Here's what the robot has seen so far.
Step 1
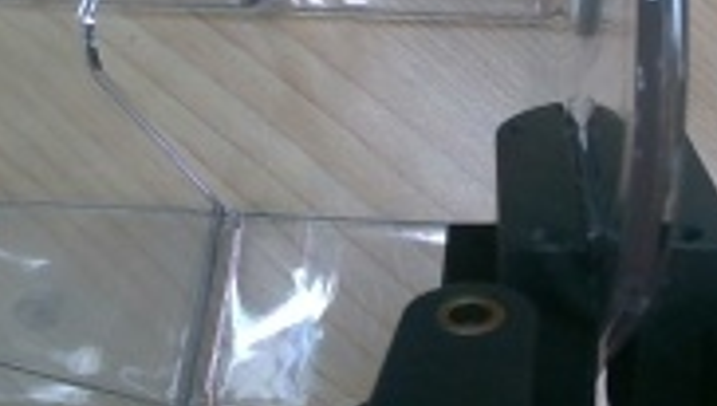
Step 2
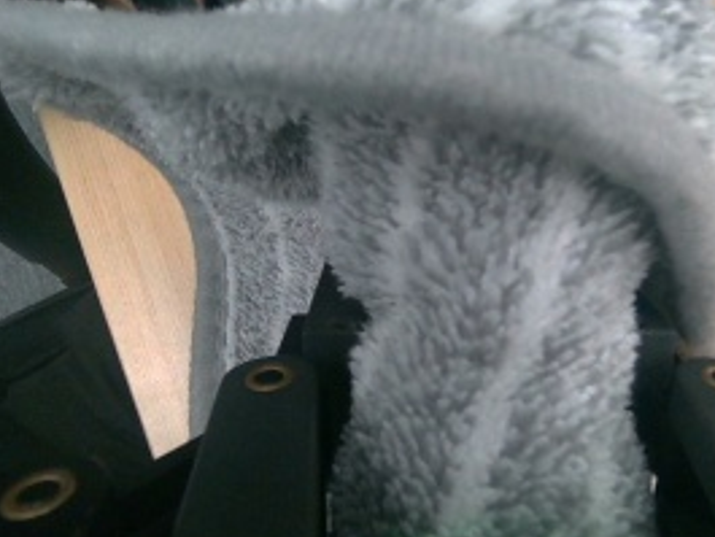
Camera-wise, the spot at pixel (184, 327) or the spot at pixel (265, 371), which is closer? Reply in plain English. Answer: The spot at pixel (265, 371) is closer.
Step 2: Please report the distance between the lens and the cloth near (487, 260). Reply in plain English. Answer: It's 67 mm away.
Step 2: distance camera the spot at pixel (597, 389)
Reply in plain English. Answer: About 67 mm from the camera.
